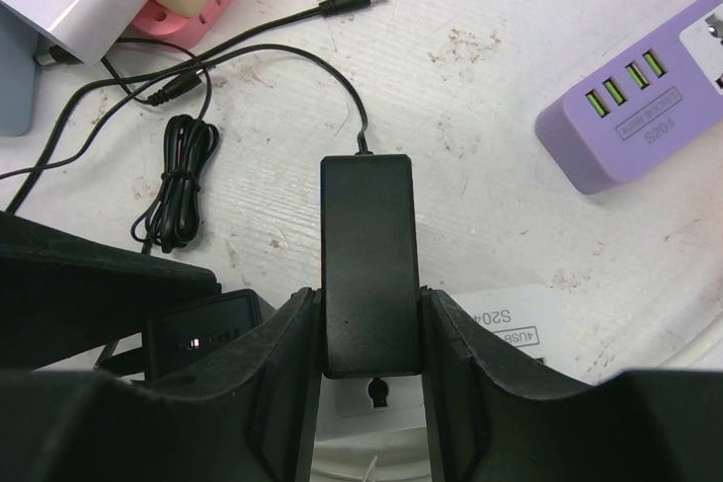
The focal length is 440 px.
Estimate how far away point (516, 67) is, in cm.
22.5
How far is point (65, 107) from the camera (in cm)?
21.6
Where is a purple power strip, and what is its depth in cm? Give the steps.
Location: (609, 147)
Edges: (645, 38), (708, 126)
Size in the image = √((708 - 645)² + (126 - 38)²) = 108 px
True size ≈ 4.7 cm
Distance = focal length × true size / size in the image = 440 × 4.7 / 108 = 19.1 cm
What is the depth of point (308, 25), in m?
0.226
